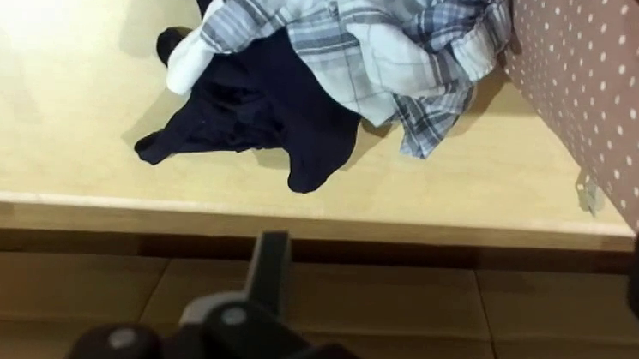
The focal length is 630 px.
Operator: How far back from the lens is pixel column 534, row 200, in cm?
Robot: Its depth is about 72.0 cm.
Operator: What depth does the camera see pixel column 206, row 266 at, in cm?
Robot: 119.5 cm, roughly.
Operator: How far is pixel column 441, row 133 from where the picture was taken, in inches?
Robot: Roughly 23.9 in.
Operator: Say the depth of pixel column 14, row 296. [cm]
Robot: The depth is 111.7 cm.
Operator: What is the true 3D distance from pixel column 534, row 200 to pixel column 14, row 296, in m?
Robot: roughly 0.894 m
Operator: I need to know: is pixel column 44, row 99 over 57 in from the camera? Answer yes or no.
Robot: No.
